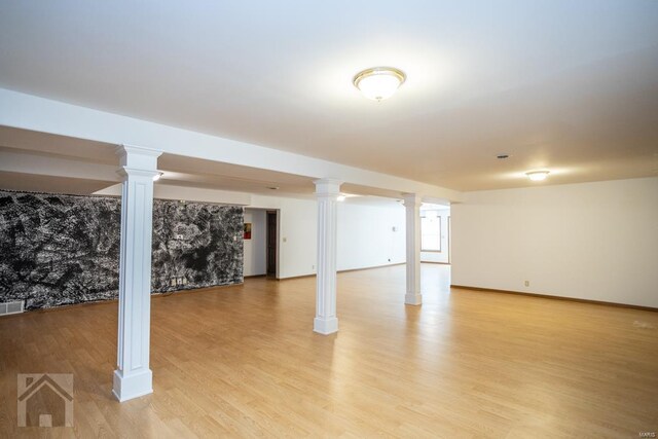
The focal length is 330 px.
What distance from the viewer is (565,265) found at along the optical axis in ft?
23.2

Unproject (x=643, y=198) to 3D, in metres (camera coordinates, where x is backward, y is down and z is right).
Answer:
(-6.21, -0.39, 5.90)

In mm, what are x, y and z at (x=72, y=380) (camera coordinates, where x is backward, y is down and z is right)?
(-3166, 1545, -2456)

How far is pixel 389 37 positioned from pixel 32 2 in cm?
161

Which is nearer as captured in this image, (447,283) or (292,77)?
(292,77)

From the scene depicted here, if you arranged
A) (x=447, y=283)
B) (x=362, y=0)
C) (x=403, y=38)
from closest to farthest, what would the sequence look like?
(x=362, y=0) → (x=403, y=38) → (x=447, y=283)

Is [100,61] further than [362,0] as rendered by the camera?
Yes

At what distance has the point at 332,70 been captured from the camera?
2037 millimetres

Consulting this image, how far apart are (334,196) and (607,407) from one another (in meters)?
3.63

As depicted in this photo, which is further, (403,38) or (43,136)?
(43,136)

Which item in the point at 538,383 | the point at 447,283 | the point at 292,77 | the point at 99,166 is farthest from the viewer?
the point at 447,283

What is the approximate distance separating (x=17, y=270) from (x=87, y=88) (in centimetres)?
532

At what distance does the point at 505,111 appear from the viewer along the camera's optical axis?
8.87ft

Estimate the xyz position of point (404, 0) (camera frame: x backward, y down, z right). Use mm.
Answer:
(-1413, -936, 323)

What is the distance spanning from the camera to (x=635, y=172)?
5.56 metres

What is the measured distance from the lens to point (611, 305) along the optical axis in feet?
21.3

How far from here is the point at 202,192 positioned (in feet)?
25.1

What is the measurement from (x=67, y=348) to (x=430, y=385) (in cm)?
427

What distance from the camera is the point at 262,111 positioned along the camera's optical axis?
2.74m

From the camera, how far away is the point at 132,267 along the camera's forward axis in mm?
2869

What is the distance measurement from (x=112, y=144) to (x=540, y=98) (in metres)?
3.44

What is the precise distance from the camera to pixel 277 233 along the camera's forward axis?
9.52 meters

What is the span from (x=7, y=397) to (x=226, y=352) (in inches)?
74.8
